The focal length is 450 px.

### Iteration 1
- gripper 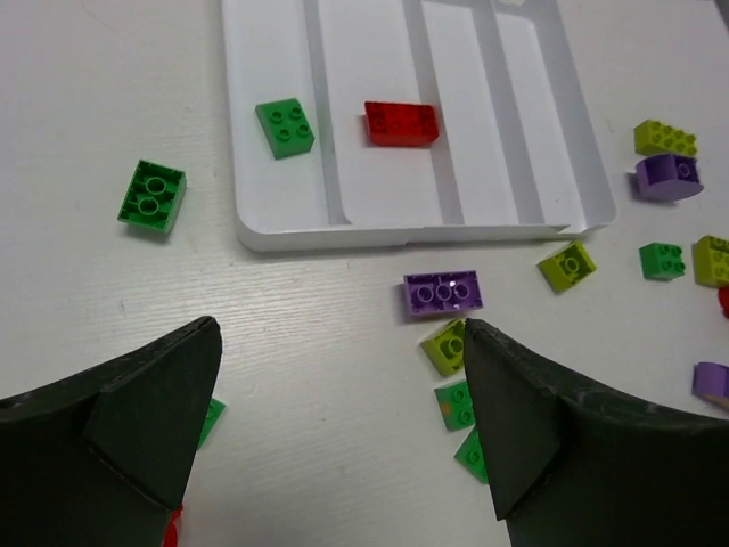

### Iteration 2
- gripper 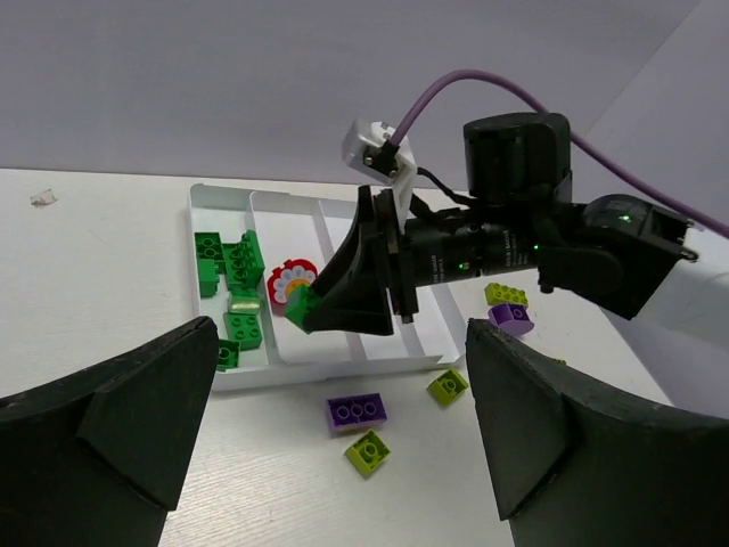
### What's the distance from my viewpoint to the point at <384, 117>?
The camera is 67.0 centimetres from the point at <384, 117>.

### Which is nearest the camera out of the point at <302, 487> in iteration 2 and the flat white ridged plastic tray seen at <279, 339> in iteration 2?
The point at <302, 487> in iteration 2, it seems.

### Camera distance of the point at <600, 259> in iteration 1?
Looks like 43.4 centimetres.

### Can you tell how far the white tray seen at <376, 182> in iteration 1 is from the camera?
About 38.1 centimetres.

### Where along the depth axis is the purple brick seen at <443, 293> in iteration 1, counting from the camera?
That's 35.9 centimetres.

